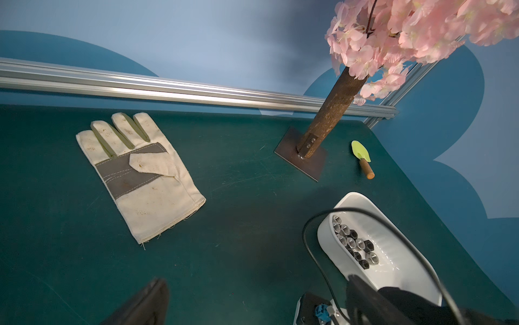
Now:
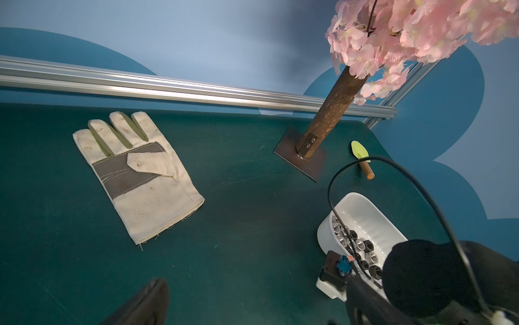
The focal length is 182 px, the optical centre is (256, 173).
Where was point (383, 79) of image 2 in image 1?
[382, 79]
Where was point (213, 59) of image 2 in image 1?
[213, 61]
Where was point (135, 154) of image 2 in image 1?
[137, 154]
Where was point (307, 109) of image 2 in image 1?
[307, 109]
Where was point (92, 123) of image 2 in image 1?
[94, 124]
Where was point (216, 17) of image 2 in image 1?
[217, 18]
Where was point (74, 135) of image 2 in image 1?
[77, 136]
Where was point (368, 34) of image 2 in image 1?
[367, 35]
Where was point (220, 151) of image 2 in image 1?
[221, 151]
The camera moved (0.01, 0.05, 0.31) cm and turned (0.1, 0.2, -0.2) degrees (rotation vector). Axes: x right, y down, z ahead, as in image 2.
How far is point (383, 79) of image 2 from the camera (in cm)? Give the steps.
In image 1: (382, 79)
Lens distortion: small, but non-square pixels can throw off triangulation
Depth by eye ≈ 30.6 cm
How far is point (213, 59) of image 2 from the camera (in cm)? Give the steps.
In image 1: (213, 61)
Lens distortion: small, but non-square pixels can throw off triangulation
Depth by eye ≈ 39.3 cm
